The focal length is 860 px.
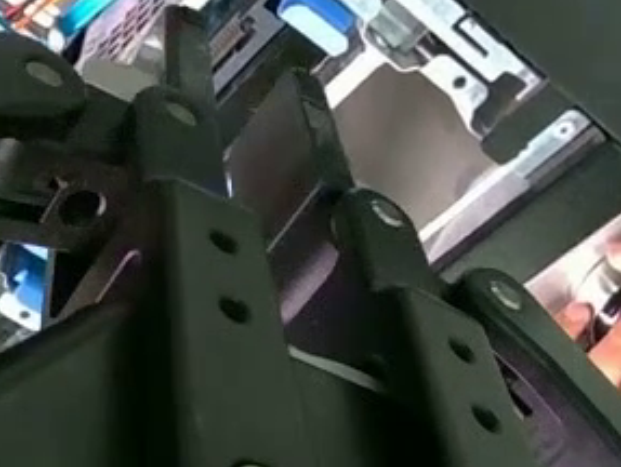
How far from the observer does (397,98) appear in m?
0.294

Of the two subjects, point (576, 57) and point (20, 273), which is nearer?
point (576, 57)

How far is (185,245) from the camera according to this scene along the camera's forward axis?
0.288 ft

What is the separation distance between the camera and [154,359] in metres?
0.079

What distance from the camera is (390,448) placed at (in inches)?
3.62

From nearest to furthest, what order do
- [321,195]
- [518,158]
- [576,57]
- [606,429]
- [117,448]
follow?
[117,448] → [606,429] → [321,195] → [576,57] → [518,158]

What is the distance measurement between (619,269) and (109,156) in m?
0.384

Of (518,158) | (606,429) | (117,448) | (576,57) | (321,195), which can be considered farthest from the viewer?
(518,158)

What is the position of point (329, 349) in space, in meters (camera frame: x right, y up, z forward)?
(0.002, -0.015, 0.117)

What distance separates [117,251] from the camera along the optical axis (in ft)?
0.334

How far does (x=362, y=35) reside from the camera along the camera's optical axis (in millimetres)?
192

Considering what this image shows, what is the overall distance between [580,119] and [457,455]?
0.132 m

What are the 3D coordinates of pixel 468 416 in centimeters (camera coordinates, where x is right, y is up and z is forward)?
(1.5, -1.8, 9.1)

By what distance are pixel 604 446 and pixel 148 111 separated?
7.1 centimetres

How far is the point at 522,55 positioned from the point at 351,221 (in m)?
0.077

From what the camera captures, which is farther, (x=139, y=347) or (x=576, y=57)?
(x=576, y=57)

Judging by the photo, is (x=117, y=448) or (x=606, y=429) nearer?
(x=117, y=448)

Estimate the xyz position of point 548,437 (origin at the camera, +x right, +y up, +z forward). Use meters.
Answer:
(0.029, -0.025, 0.117)

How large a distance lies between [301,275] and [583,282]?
36.4cm

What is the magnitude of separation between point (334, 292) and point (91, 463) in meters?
0.057

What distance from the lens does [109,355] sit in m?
0.080

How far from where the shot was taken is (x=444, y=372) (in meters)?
0.096

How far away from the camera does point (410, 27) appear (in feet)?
0.628
